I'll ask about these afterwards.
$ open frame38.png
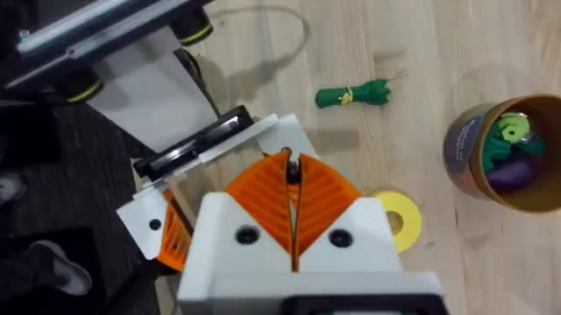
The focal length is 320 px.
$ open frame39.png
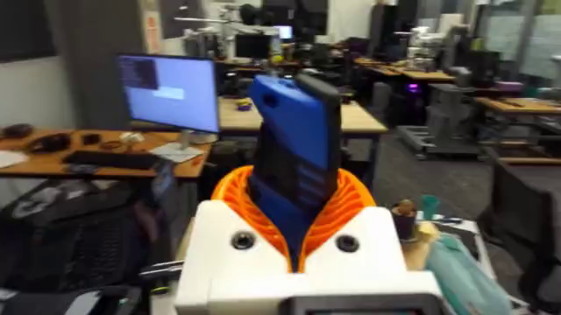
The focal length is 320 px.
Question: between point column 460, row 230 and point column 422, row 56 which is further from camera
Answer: Point column 422, row 56.

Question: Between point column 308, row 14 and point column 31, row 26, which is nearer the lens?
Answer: Point column 31, row 26.

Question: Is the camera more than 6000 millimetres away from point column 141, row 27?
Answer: No.

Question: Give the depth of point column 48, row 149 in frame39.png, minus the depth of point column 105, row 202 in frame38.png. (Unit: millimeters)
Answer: 377 millimetres.

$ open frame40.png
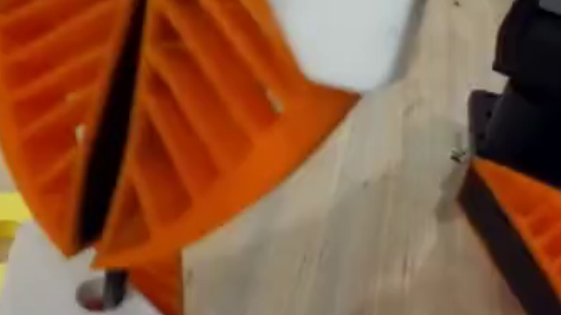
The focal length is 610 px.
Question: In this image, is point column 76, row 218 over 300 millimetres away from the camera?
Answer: No.

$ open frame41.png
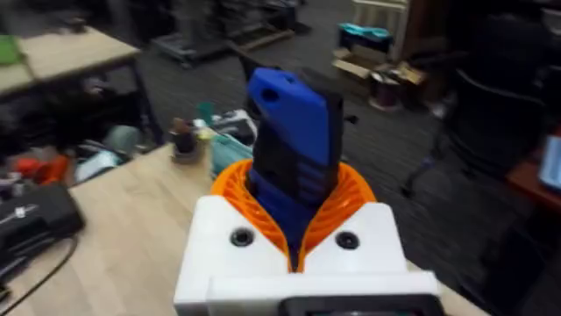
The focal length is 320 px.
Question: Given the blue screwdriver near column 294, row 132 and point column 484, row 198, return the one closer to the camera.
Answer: The blue screwdriver near column 294, row 132.

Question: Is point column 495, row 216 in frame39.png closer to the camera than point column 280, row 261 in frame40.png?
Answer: No.

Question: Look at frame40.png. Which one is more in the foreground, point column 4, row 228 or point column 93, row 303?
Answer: Point column 93, row 303.

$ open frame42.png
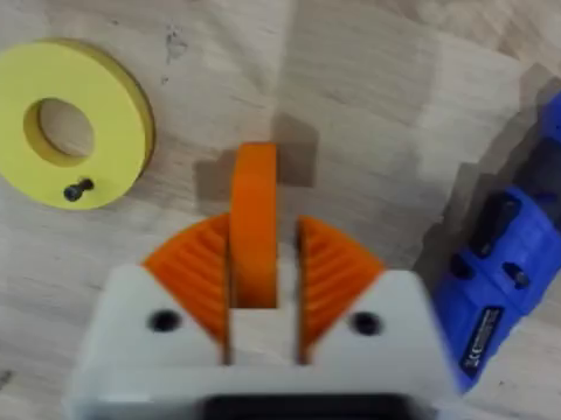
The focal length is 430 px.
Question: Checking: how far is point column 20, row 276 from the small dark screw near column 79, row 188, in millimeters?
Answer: Around 106 millimetres.

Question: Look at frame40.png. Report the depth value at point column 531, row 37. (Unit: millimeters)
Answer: Around 418 millimetres.

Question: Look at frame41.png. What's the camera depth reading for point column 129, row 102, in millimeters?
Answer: Around 2603 millimetres.

